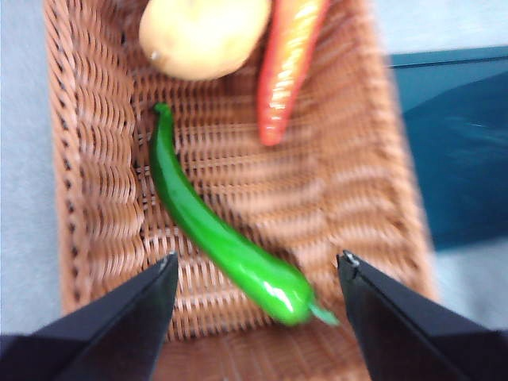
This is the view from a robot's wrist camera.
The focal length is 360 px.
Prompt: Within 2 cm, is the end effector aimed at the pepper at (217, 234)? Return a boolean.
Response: false

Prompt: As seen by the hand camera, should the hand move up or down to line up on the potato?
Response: The gripper should go up.

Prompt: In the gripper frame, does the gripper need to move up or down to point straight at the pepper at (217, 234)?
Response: It's down in the gripper's frame.

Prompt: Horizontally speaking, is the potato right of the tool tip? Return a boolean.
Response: false

